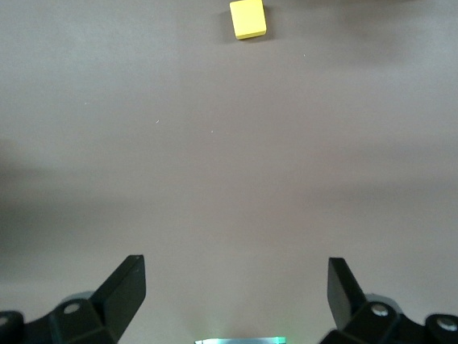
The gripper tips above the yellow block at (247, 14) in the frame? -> No.
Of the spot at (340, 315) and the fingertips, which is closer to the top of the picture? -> The fingertips are closer to the top edge than the spot at (340, 315).
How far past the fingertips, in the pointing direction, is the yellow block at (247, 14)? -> 34.2 cm ahead.
